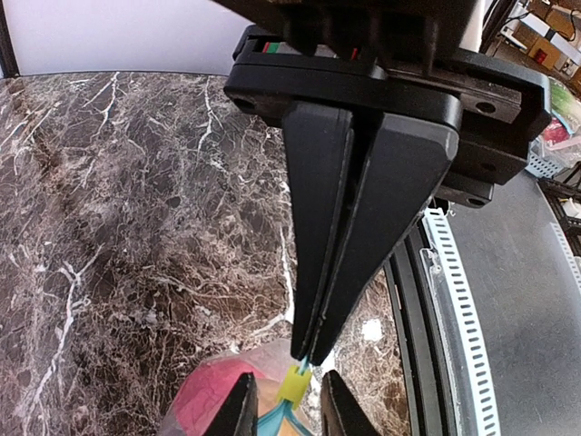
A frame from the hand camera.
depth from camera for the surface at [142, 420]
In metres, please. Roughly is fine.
about 0.20 metres
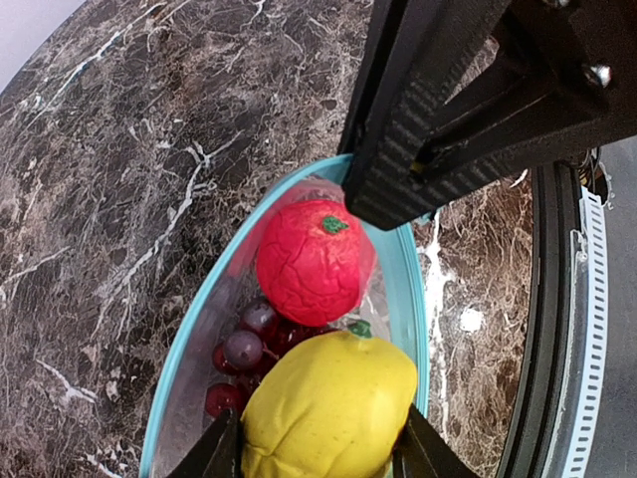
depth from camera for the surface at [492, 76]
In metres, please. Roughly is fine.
about 0.08 metres
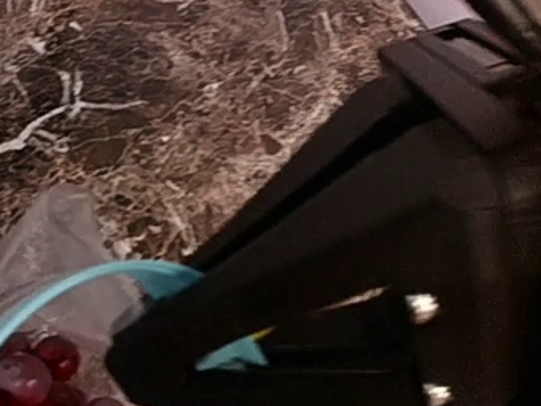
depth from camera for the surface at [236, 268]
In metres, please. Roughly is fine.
about 0.09 metres
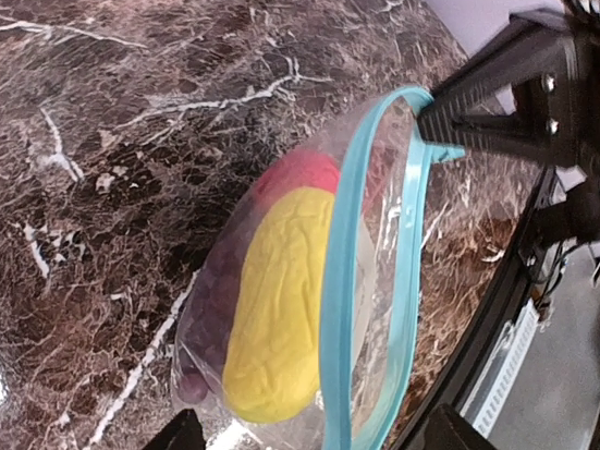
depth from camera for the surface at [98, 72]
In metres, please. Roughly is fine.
about 0.26 metres
